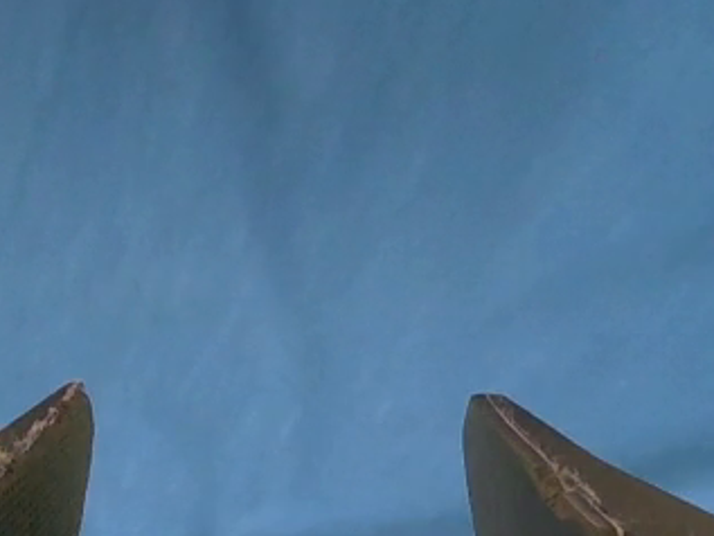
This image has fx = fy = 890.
measured depth of the point at (91, 48) (m)	0.201
straight-line distance the point at (568, 14) to the point at (422, 386) (m)	0.104
viewer distance to the point at (458, 154) (m)	0.217
the point at (269, 188) ↔ the point at (359, 476) distance (m)	0.095
the point at (359, 476) vs the point at (269, 188) depth delta (m)	0.043
viewer distance to the point at (568, 14) (m)	0.203
depth of the point at (422, 386) (m)	0.248
